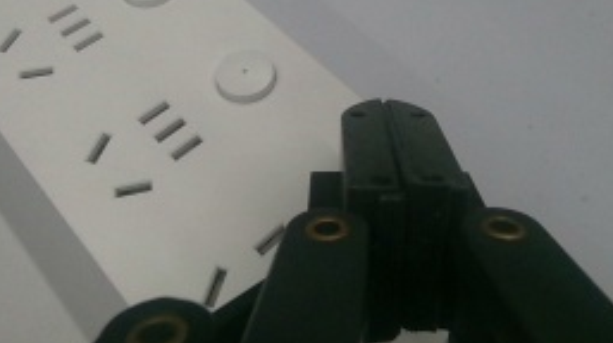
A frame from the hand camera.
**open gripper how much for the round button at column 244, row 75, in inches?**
About 0.6 in.

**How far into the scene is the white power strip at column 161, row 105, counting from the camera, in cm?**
About 12.2 cm.

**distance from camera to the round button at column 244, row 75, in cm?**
About 12.6 cm.

